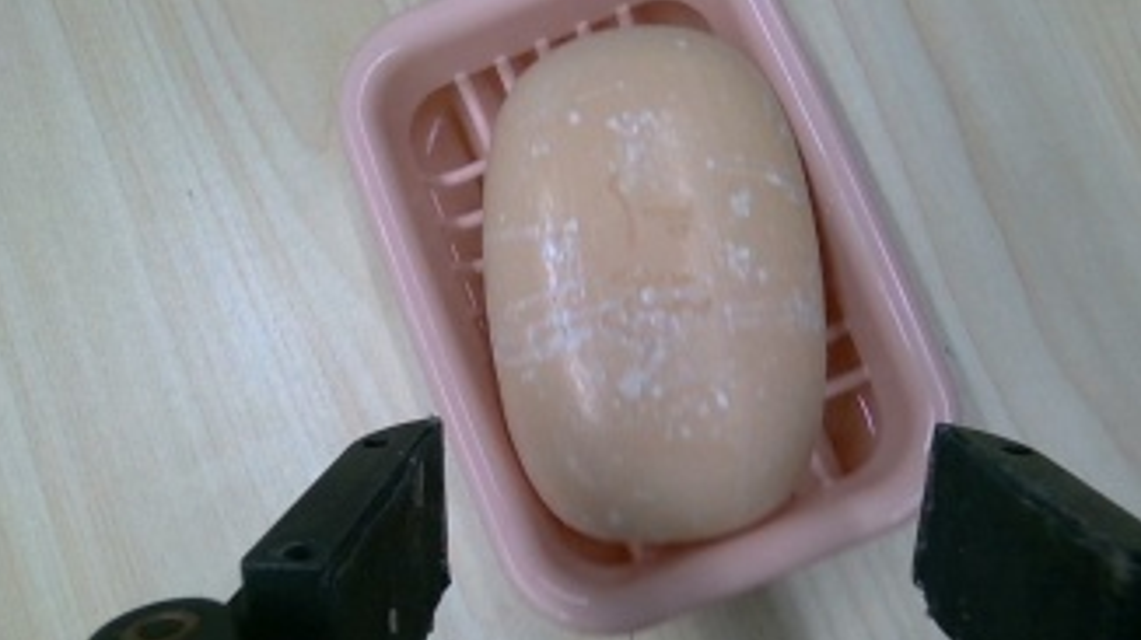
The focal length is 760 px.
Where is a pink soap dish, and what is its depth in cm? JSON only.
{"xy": [442, 64], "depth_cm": 14.2}
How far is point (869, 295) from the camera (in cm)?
13.0
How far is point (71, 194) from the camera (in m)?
0.178
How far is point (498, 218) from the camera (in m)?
0.130
